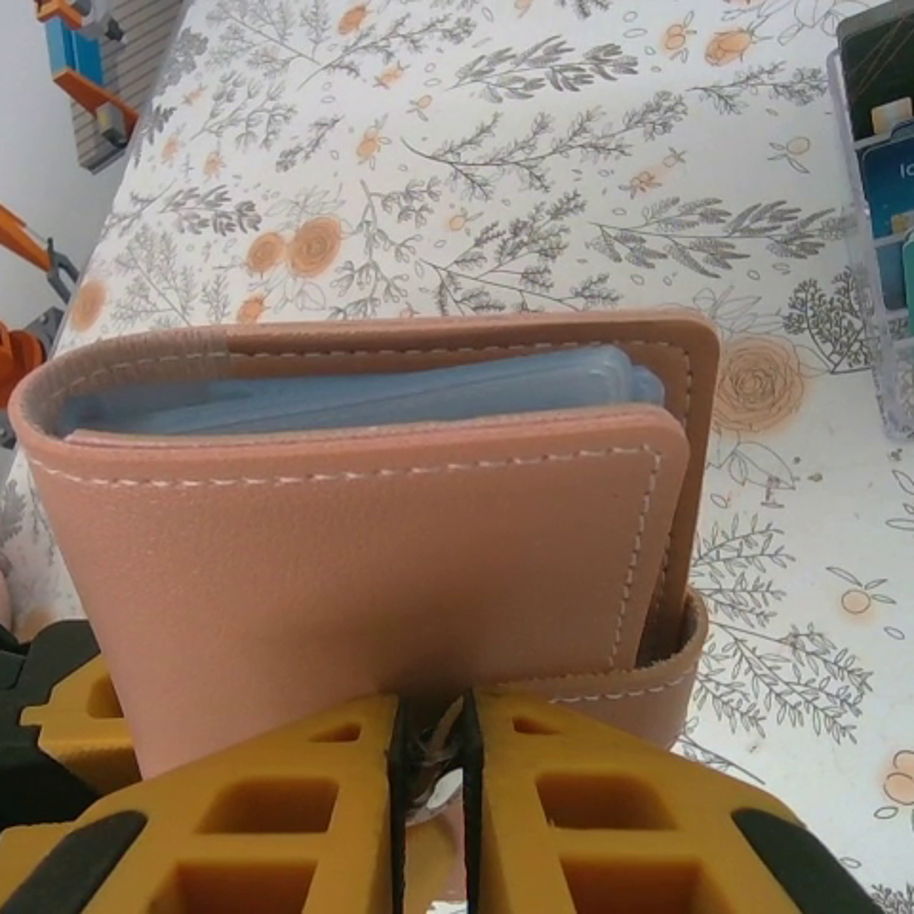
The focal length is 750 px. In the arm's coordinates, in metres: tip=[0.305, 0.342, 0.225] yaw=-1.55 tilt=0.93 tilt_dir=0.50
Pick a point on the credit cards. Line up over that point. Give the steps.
Credit cards: pixel (364, 397)
Going straight down, the gripper lands at: (750, 718)
Error right in the image ≈ 0.008 m, ignoring height (the point only appears left of the landing spot because of the viewpoint)
Error up in the image ≈ 0.034 m
Image right, in the arm's axes = (cos(yaw), sin(yaw)) = (cos(-1.55), sin(-1.55)) = (0.021, -1.000)
Image up, in the arm's axes = (-sin(yaw), cos(yaw)) = (1.000, 0.021)
Move = error right * image right + error up * image up = 0.008 * (0.021, -1.000) + 0.034 * (1.000, 0.021) = (0.034, -0.007) m
Goal = tip + move = (0.305, 0.342) + (0.034, -0.007) = (0.339, 0.335) m
Length of the move = sqrt(0.034^2 + (-0.007)^2) = 0.035 m
Lined up to begin with (within 0.02 m)? 0.035 >= 0.02, so no
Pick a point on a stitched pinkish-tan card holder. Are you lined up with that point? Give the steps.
Stitched pinkish-tan card holder: pixel (374, 572)
Going straight down, the gripper lands at: (750, 718)
Error right in the image ≈ 0.007 m, ignoring height (the point only appears left of the landing spot because of the viewpoint)
Error up in the image ≈ 0.015 m
Image right, in the arm's axes = (cos(yaw), sin(yaw)) = (cos(-1.55), sin(-1.55)) = (0.021, -1.000)
Image up, in the arm's axes = (-sin(yaw), cos(yaw)) = (1.000, 0.021)
Move = error right * image right + error up * image up = 0.007 * (0.021, -1.000) + 0.015 * (1.000, 0.021) = (0.015, -0.007) m
Goal = tip + move = (0.305, 0.342) + (0.015, -0.007) = (0.320, 0.335) m
Length of the move = sqrt(0.015^2 + (-0.007)^2) = 0.017 m
Lined up (within 0.02 m)? 0.017 < 0.02, so yes
